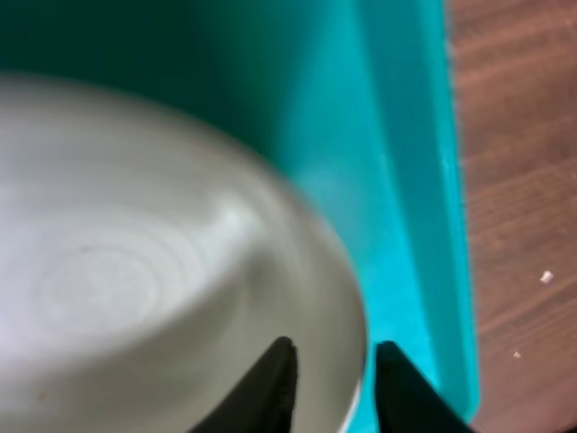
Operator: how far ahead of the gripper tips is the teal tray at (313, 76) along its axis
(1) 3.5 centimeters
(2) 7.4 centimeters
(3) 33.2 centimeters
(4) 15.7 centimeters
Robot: (1) 3.5 centimeters
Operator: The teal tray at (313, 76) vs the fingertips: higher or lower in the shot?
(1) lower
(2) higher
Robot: (2) higher
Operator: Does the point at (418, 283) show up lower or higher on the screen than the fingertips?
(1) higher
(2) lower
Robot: (1) higher
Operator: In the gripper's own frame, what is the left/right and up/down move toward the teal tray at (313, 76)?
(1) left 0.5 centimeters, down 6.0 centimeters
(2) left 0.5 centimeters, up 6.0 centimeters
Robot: (2) left 0.5 centimeters, up 6.0 centimeters
